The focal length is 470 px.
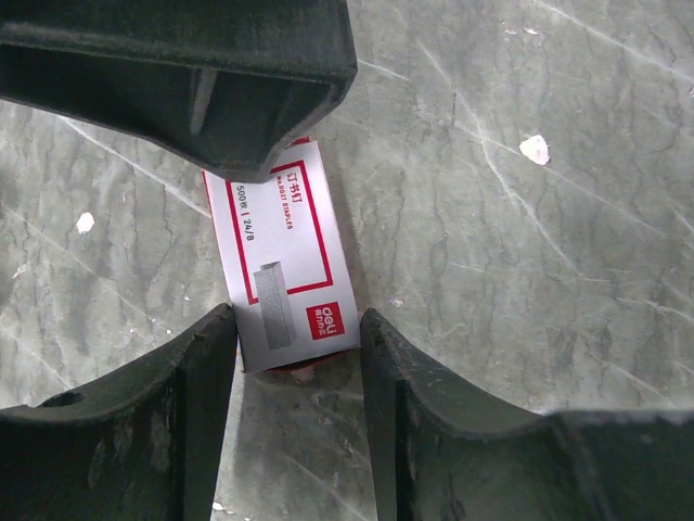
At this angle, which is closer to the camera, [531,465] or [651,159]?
[531,465]

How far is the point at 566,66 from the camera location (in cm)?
16.5

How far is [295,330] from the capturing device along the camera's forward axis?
0.14 m

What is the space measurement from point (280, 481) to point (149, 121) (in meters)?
0.11

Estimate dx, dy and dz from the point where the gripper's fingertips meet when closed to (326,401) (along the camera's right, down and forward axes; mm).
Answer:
(9, 27, 2)

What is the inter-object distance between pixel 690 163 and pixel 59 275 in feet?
0.71

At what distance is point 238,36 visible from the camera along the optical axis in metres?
0.07

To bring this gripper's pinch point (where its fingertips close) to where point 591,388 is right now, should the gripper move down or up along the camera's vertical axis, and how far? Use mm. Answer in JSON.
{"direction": "down", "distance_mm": 21}

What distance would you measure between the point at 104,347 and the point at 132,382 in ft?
0.28

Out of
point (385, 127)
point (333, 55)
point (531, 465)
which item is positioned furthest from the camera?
point (385, 127)

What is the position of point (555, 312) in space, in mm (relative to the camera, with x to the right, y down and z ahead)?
(66, 16, 152)

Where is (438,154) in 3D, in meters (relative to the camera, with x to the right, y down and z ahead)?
(0.031, -0.036, 0.162)

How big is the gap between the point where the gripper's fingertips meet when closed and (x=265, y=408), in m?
0.03

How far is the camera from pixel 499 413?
0.239 ft

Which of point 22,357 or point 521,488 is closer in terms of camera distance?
point 521,488

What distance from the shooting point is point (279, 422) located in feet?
0.49

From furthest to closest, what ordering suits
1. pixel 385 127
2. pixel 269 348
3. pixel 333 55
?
1. pixel 385 127
2. pixel 269 348
3. pixel 333 55

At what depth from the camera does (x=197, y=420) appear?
0.10 metres

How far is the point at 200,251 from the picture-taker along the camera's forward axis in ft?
0.53

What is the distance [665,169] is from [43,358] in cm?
22.0

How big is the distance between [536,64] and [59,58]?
0.15 metres

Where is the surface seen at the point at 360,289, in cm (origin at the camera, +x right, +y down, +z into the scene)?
(0.4, 1.0, 15.6)

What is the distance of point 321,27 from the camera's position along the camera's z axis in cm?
7.9

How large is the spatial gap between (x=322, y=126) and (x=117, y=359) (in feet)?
0.35

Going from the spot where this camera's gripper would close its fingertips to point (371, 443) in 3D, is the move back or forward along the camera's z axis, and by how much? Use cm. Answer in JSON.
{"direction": "back", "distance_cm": 2.3}

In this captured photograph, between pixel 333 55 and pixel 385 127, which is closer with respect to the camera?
pixel 333 55

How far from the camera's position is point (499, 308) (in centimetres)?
15.3
